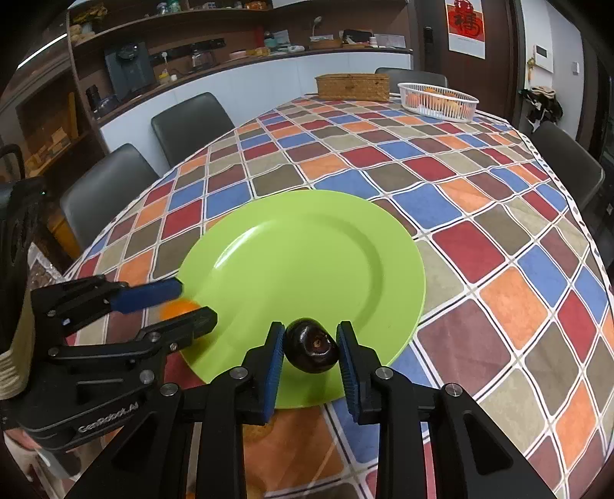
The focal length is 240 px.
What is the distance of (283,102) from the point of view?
143.5 centimetres

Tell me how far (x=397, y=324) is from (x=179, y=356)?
0.179m

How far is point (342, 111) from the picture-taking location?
1.859ft

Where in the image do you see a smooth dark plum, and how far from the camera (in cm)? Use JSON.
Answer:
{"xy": [312, 346], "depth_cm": 10.2}

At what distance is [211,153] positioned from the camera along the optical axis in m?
0.485

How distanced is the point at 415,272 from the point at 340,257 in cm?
6.8

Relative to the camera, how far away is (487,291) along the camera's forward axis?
0.170 metres

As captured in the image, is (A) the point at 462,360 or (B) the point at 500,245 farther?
(B) the point at 500,245

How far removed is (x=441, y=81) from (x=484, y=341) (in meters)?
1.184

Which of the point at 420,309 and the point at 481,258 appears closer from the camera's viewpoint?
the point at 420,309

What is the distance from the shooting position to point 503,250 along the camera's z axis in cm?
19.5

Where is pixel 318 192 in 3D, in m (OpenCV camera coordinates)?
(0.009, -0.080, 0.257)

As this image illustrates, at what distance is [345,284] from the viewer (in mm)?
193

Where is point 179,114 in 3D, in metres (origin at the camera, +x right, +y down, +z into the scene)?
(-0.582, -0.662, 0.771)

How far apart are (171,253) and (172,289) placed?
0.127 meters

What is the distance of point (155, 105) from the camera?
688mm

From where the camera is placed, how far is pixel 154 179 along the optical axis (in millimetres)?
688

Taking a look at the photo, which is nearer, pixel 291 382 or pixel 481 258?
pixel 291 382
